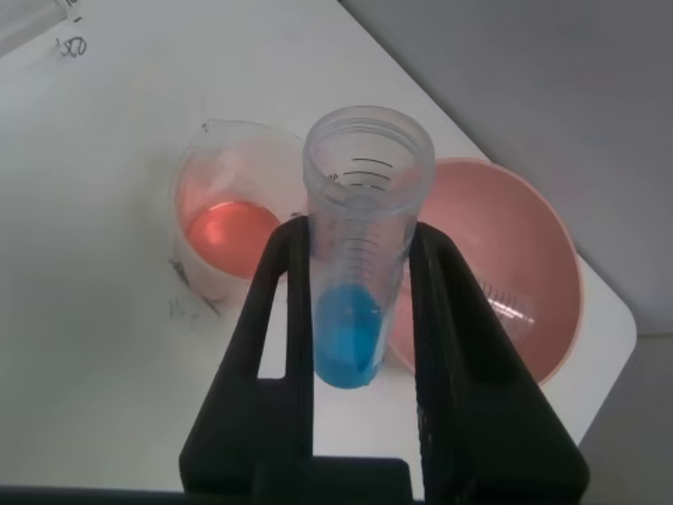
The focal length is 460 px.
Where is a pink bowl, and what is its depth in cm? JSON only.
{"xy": [513, 240], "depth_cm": 31.9}
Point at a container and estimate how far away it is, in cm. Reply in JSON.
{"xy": [226, 230], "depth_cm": 30.7}
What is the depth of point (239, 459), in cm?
6.8
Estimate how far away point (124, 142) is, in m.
0.30
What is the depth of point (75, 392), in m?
0.27
